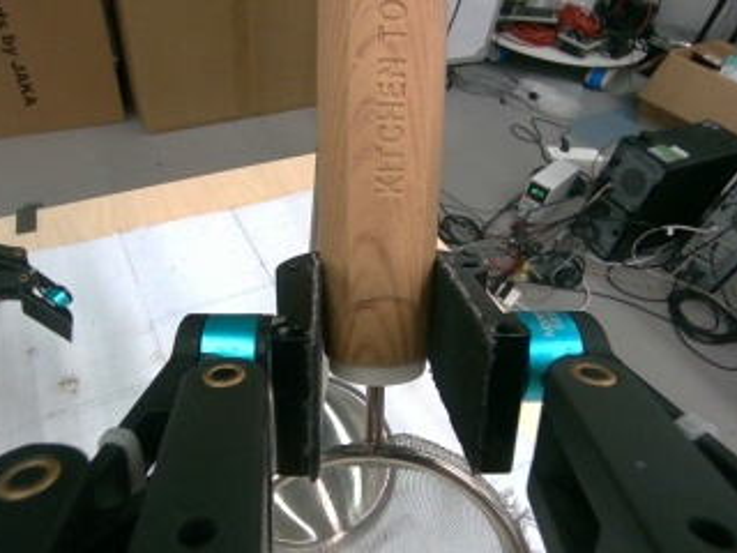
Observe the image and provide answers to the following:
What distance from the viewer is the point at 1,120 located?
162.7 cm

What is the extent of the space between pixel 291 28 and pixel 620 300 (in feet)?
4.787

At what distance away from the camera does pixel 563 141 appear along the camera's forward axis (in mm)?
2055

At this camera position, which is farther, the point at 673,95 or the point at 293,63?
the point at 673,95

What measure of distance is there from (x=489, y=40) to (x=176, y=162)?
161.1 centimetres

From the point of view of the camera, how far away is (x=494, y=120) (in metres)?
2.191

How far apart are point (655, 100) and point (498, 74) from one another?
69.2 centimetres

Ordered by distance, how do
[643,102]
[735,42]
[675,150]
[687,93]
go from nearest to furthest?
[675,150] < [687,93] < [643,102] < [735,42]

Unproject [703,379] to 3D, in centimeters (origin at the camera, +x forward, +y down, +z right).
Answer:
(136.7, 26.5, 85.9)

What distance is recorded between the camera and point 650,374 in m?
1.356

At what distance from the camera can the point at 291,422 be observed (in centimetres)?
7.8

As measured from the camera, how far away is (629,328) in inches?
57.40

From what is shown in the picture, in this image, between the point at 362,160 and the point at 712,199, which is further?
the point at 712,199

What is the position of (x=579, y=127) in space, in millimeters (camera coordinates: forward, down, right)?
(2237, -641, 900)

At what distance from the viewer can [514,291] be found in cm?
150.6

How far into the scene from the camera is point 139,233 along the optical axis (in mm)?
532

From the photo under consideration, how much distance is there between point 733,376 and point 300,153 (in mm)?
1488
